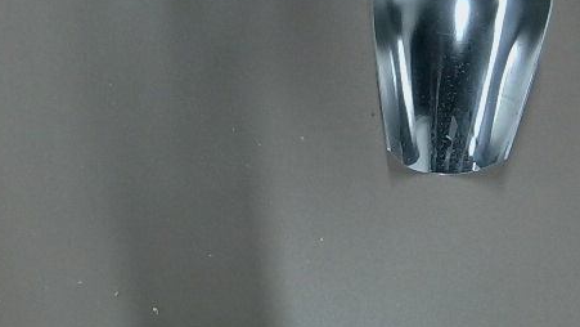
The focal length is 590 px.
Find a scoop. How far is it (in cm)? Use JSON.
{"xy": [462, 50], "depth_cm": 32.8}
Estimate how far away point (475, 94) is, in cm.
33.1
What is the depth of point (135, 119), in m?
0.37
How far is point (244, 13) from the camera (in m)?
0.37
